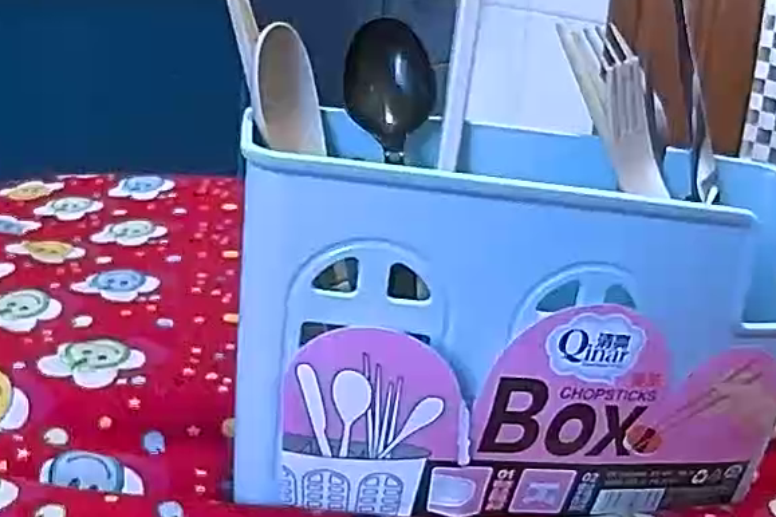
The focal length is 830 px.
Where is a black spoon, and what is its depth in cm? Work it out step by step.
Position in the image: (386, 59)
Edge pixels: (345, 90), (436, 90)
Span in pixels = 436 − 345 = 91 px
Actual span ≈ 2.8 cm
Depth = focal length × actual span / span in pixels = 830 × 2.8 / 91 = 25.5 cm
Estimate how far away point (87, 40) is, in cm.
80.5
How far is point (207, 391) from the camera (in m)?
0.307
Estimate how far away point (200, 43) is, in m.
0.954
